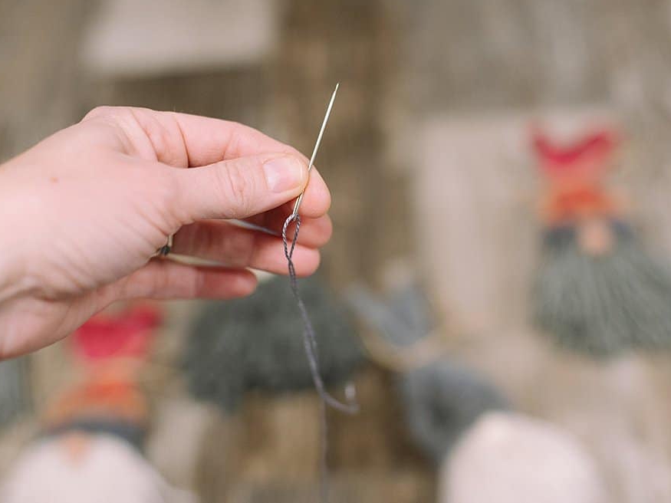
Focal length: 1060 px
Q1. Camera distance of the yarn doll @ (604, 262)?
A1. 59.9 centimeters

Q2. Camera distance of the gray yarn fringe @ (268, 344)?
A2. 58.2 centimeters

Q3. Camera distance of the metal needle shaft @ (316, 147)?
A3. 41.5 centimeters

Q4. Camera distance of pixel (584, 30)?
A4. 76.7 centimeters

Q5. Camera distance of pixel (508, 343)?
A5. 60.8 centimeters

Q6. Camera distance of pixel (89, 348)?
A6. 57.9 centimeters

